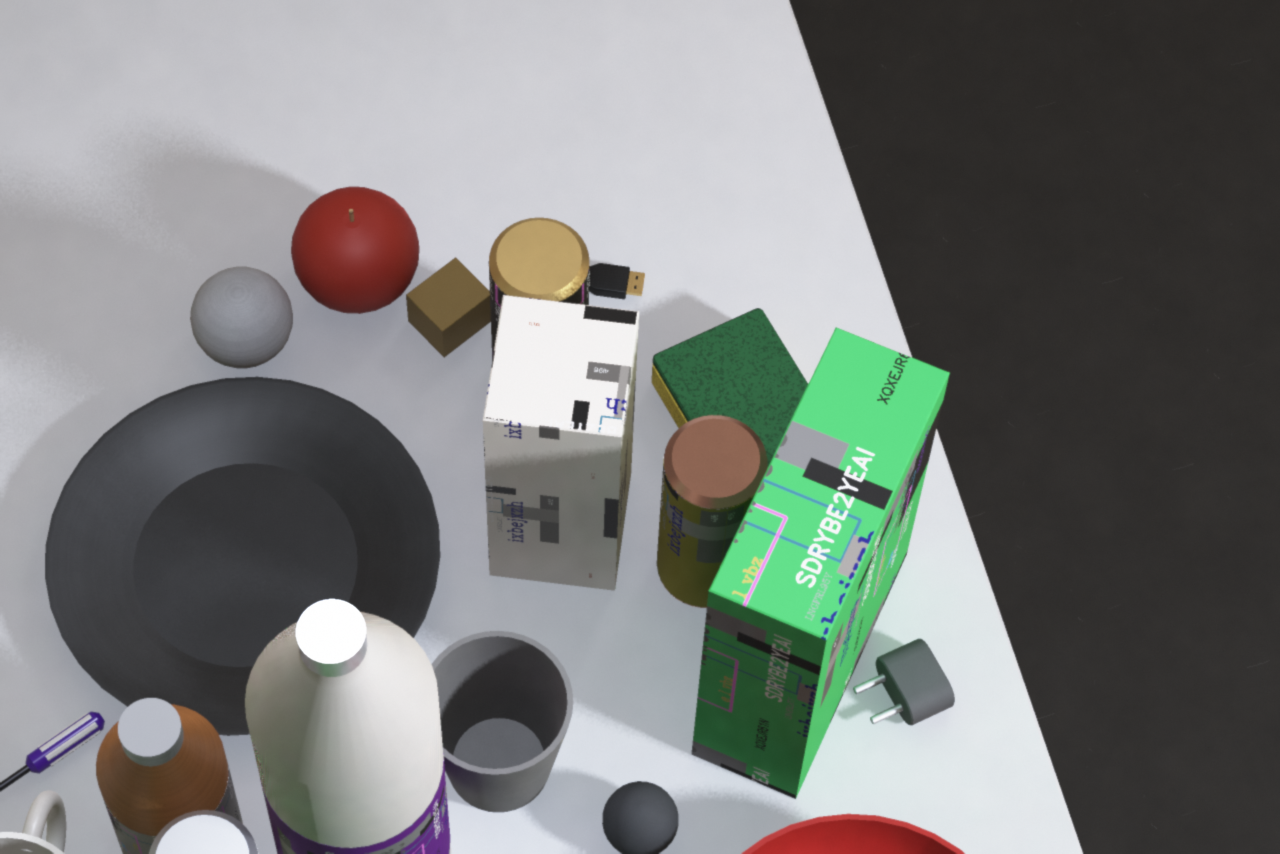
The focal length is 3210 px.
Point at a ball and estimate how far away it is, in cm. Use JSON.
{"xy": [640, 818], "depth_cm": 164.7}
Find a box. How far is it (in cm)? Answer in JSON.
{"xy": [814, 561], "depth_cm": 152.1}
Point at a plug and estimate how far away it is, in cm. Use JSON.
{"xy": [615, 281], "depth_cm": 182.4}
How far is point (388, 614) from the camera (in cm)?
172.2
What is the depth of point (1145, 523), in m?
2.52
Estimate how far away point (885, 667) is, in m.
1.71
